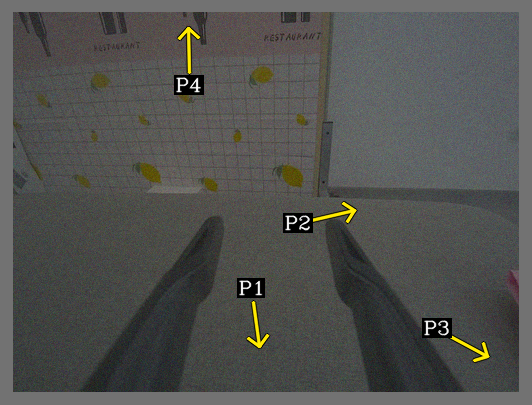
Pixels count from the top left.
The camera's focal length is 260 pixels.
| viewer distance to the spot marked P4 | 818 mm. |
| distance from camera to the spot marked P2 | 449 mm. |
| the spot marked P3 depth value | 218 mm. |
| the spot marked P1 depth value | 236 mm. |
